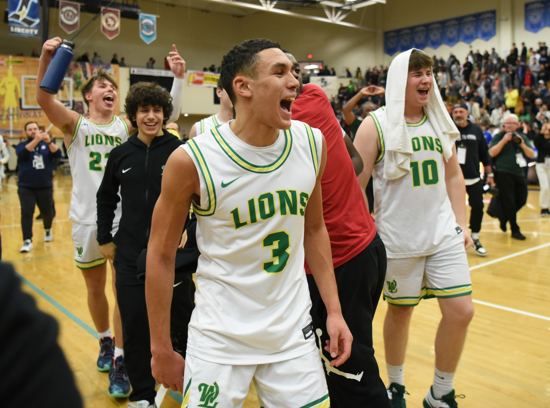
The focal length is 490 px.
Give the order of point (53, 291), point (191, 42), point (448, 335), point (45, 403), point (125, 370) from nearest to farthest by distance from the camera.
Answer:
point (45, 403)
point (448, 335)
point (125, 370)
point (53, 291)
point (191, 42)

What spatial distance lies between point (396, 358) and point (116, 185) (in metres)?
1.97

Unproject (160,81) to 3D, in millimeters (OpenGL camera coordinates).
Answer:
(-5973, 6363, -25766)

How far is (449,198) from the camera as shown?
313 cm

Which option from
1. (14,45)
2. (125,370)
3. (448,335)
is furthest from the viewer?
(14,45)

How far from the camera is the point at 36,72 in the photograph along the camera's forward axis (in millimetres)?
22438

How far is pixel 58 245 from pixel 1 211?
5194 millimetres

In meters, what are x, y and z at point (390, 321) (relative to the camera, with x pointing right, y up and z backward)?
(0.69, -0.70, -2.96)

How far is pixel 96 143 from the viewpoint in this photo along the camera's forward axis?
3.63 m

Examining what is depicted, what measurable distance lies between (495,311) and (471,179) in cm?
264

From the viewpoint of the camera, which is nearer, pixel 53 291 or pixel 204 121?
pixel 204 121

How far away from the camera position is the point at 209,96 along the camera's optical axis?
2645cm

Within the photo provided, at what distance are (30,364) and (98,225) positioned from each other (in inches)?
105

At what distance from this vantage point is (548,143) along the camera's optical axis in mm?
9680

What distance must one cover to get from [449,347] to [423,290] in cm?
35

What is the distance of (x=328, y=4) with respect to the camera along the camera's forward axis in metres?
22.9

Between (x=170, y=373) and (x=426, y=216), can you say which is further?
(x=426, y=216)

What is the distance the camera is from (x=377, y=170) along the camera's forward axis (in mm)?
2953

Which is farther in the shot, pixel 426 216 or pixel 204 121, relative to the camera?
pixel 204 121

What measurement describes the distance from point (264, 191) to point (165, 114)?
1571 mm

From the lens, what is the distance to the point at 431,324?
4.39 m

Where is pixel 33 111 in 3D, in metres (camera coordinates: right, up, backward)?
(-11.11, 4.23, -22.70)

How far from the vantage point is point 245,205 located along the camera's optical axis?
1.70 m
